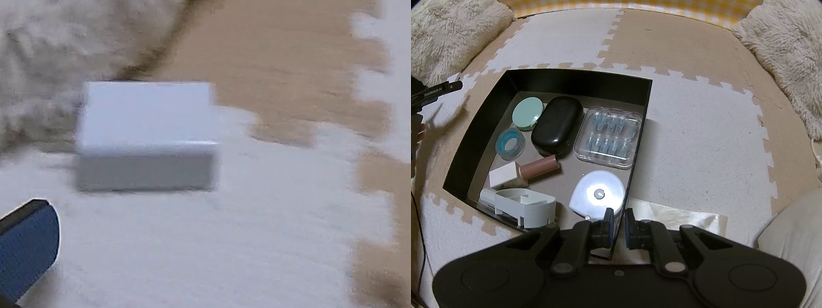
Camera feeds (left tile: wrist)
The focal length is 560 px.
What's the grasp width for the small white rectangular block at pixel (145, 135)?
0.048 m
